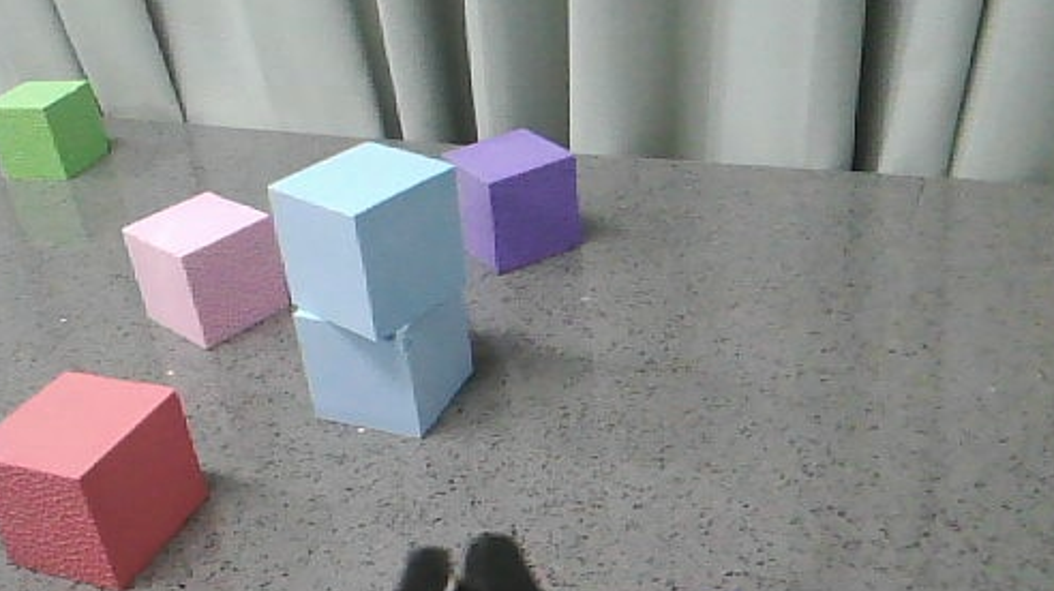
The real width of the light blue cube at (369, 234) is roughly 8.1 centimeters.
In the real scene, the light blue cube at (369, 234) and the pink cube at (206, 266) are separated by 16.8 centimeters, point to point.
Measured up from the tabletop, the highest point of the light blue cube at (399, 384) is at 5.1 centimeters.
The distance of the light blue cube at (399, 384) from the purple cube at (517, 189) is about 17.2 centimeters.
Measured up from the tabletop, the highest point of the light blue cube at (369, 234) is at 12.2 centimeters.
